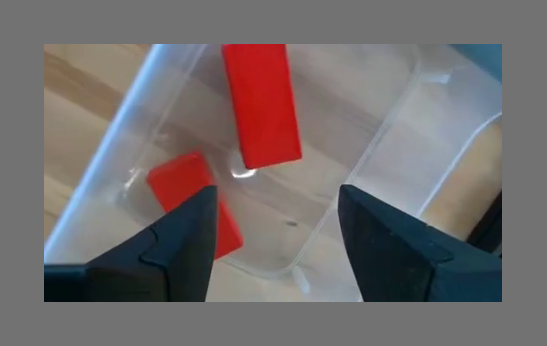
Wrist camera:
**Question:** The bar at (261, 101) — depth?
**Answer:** 6.1 inches.

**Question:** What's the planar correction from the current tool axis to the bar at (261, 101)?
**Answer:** 0.2 inches to the left / 0.8 inches up.

